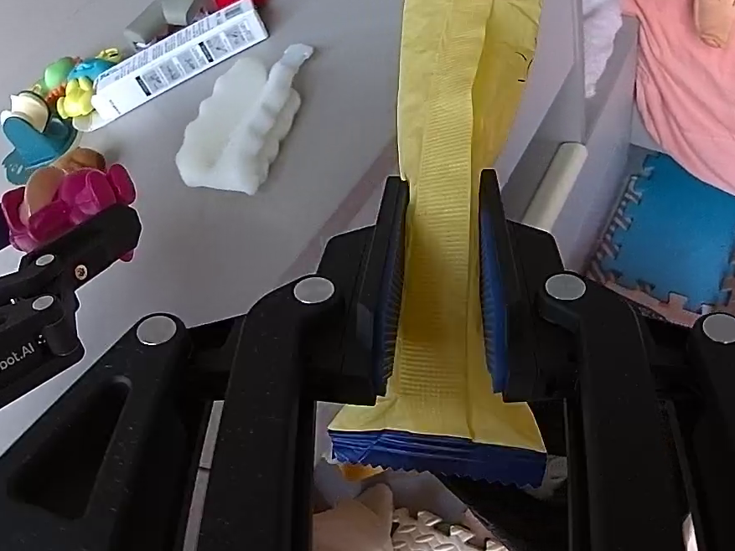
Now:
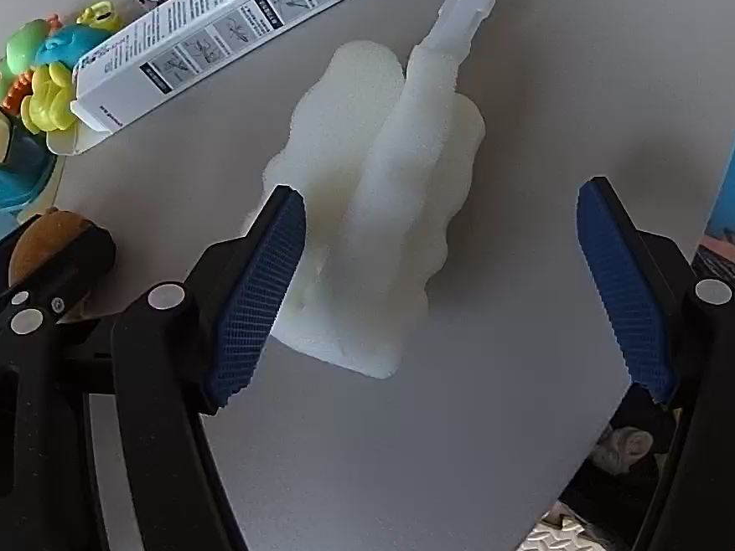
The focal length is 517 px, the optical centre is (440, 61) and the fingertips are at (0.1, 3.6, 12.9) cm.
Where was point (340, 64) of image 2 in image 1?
[231, 74]
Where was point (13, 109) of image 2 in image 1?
[51, 103]
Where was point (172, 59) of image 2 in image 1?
[152, 75]
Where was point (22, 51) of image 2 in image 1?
[57, 73]
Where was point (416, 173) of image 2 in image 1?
[263, 123]
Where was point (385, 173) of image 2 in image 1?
[246, 126]
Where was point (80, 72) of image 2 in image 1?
[99, 81]
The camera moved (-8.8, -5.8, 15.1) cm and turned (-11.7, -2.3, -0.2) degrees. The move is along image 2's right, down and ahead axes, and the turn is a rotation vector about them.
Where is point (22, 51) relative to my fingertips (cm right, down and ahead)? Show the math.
Same point in image 1: (57, 73)
Lens distortion: too large to triangulate
Depth by eye ≈ 21.6 cm
Right of the camera ≈ -23.2 cm
Down from the camera ≈ -0.6 cm
From the fingertips = (right, down, depth) − fingertips = (-23.2, -0.6, 21.6) − (0.1, 3.6, 12.9) = (-23.3, -4.2, 8.7) cm
Would closing now pinch that exact spot? no
